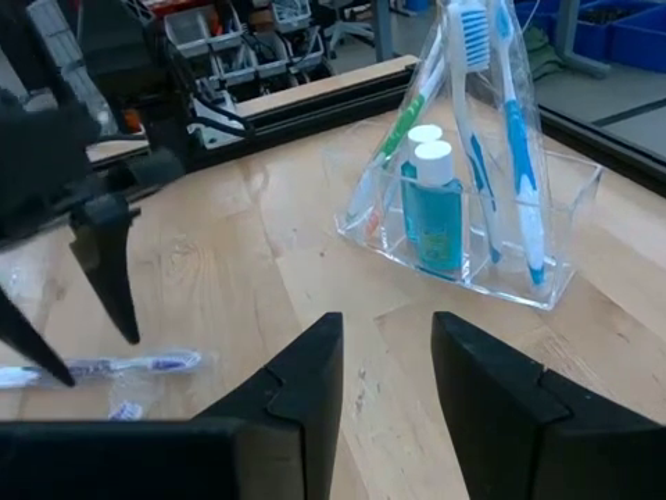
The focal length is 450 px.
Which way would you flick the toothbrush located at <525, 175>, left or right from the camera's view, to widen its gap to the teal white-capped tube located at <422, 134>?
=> right
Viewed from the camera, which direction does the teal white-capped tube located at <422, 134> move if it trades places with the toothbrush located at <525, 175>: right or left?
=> right
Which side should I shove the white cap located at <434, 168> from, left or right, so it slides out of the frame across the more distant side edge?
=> right
